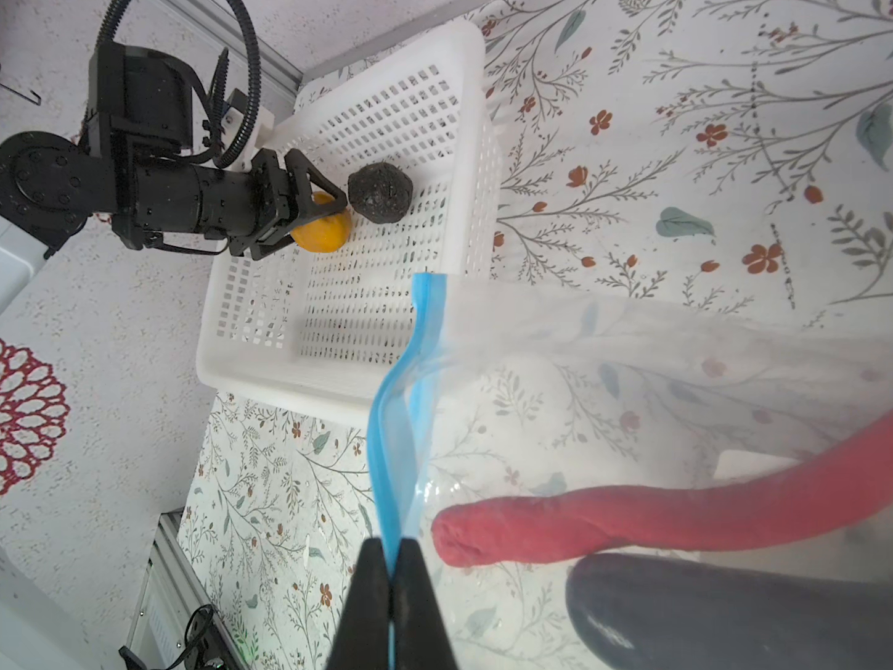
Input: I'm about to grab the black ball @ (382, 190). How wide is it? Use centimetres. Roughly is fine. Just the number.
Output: 6
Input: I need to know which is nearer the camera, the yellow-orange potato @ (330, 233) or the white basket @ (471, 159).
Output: white basket
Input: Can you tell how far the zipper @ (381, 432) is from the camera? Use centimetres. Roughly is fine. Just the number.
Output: 10
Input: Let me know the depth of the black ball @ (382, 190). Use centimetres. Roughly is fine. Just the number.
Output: 38
